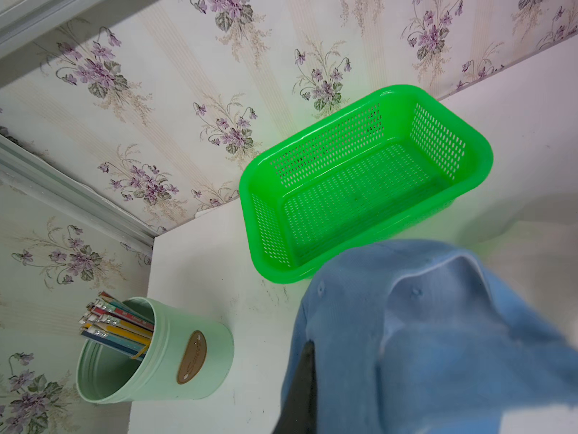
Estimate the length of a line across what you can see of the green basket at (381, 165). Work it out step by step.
Actual size ≈ 37.2 cm
Edges: (247, 234), (463, 121)
Apparent size = √((463 − 247)² + (234 − 121)²) = 244 px
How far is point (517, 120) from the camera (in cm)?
46.1
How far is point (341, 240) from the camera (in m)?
0.437
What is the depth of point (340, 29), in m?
0.436
